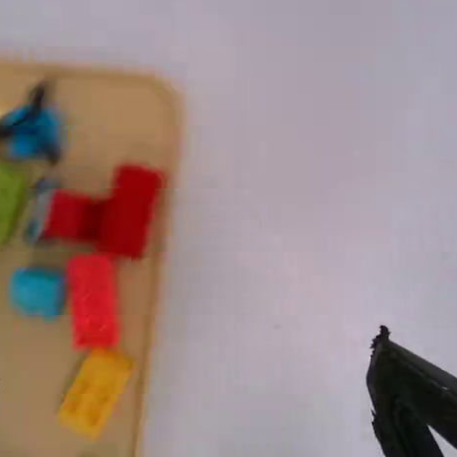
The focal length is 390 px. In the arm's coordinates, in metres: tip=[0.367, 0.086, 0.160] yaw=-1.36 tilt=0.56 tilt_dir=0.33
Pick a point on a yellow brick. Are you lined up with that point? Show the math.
Yellow brick: at (94, 393)
Where the gripper would land: (200, 296)
Error right in the picture ≈ -0.072 m
Error up in the picture ≈ -0.064 m
Picture right, in the arm's axes = (cos(yaw), sin(yaw)) = (cos(-1.36), sin(-1.36)) = (0.209, -0.978)
Picture up, in the arm's axes = (-sin(yaw), cos(yaw)) = (0.978, 0.209)
Move = error right · picture right + error up · picture up = -0.072 · (0.209, -0.978) + (-0.064) · (0.978, 0.209) = (-0.078, 0.057) m
New position = tip + move = (0.367, 0.086) + (-0.078, 0.057) = (0.289, 0.143) m
Length of the move = √((-0.078)² + 0.057²) = 0.097 m
Lined up (within 0.02 m)? 0.097 ≥ 0.02, so no
